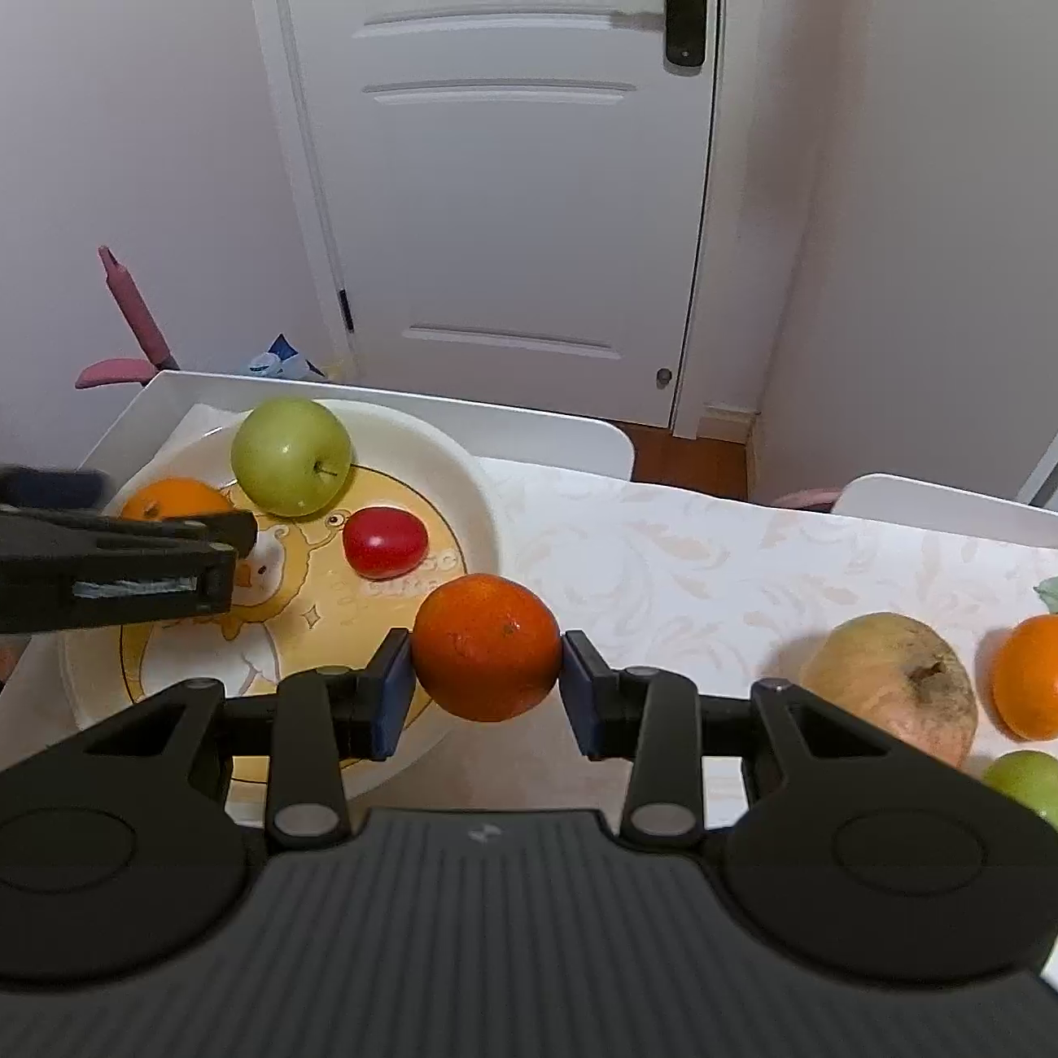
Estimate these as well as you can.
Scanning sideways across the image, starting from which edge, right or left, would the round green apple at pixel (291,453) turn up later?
right
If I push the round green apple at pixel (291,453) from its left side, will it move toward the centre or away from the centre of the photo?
toward the centre
